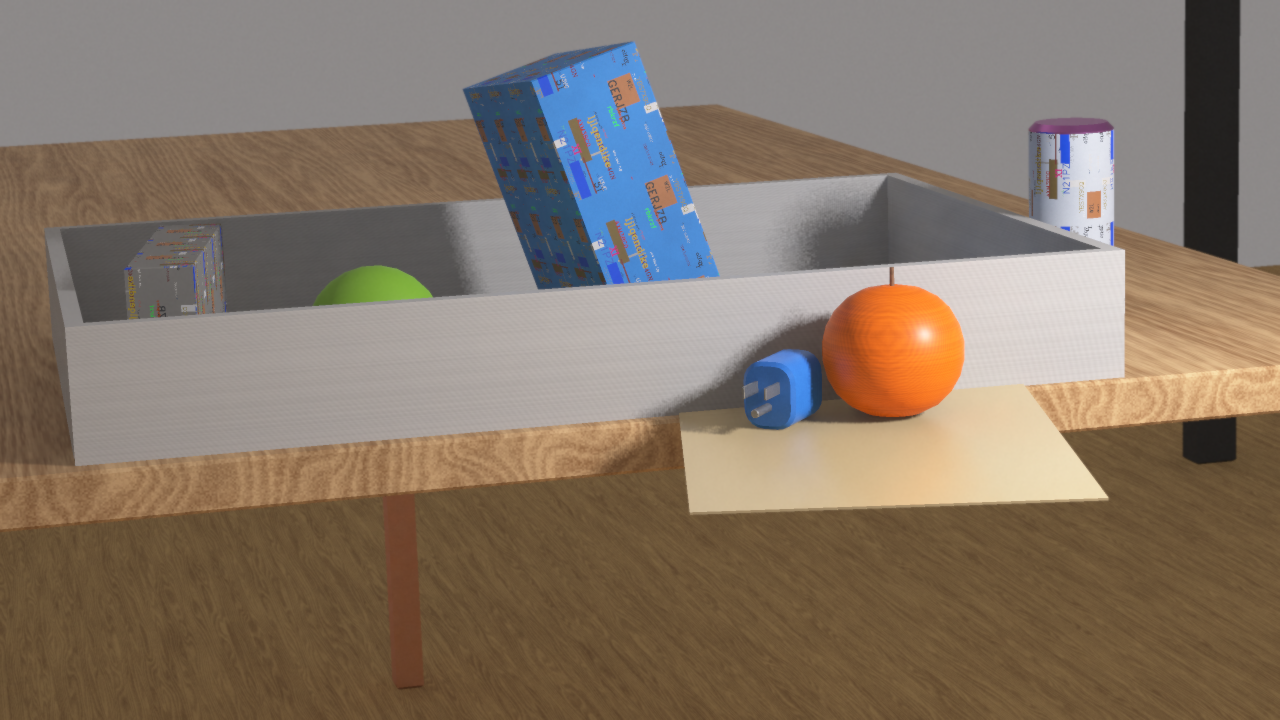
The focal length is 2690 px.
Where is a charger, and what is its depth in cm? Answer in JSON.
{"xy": [782, 389], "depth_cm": 144.4}
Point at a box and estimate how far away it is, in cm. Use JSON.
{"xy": [590, 171], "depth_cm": 152.7}
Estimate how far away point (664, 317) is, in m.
1.492
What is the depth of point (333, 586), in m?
4.117
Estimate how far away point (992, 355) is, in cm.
154.3
